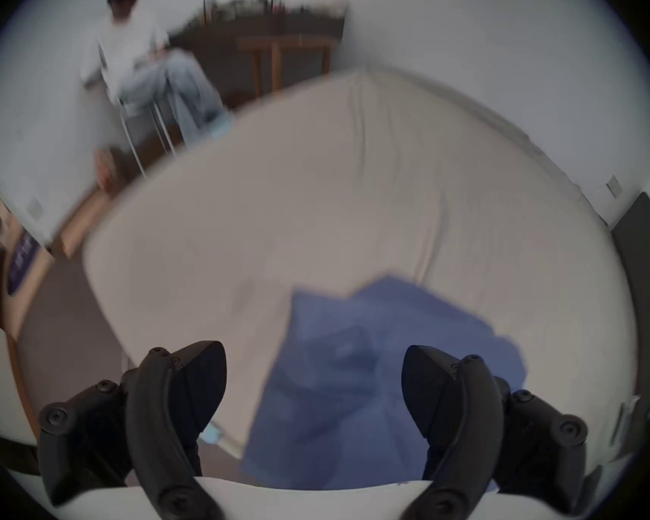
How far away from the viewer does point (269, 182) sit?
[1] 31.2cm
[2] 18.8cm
1
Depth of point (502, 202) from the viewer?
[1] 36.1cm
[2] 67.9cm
1
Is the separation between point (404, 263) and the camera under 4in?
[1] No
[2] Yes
1
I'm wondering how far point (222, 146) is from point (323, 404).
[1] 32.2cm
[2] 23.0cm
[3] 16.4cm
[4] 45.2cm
4
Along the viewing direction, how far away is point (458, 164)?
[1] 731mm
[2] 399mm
2
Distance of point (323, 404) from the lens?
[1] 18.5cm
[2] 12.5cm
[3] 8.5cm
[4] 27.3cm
1
